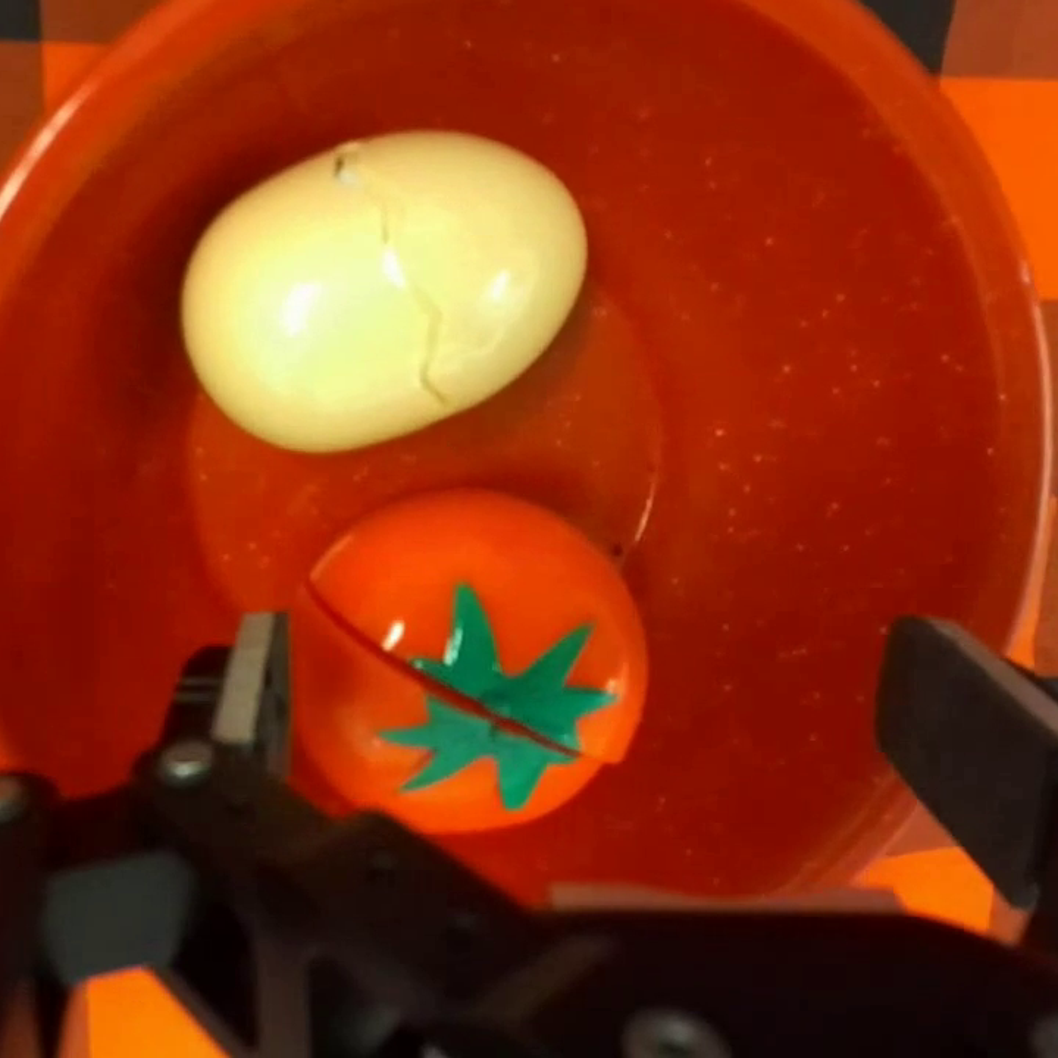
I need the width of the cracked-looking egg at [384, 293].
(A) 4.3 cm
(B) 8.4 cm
A
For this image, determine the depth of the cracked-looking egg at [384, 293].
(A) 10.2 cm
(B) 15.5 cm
B
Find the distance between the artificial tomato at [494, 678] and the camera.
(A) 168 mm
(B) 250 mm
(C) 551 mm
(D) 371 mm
A
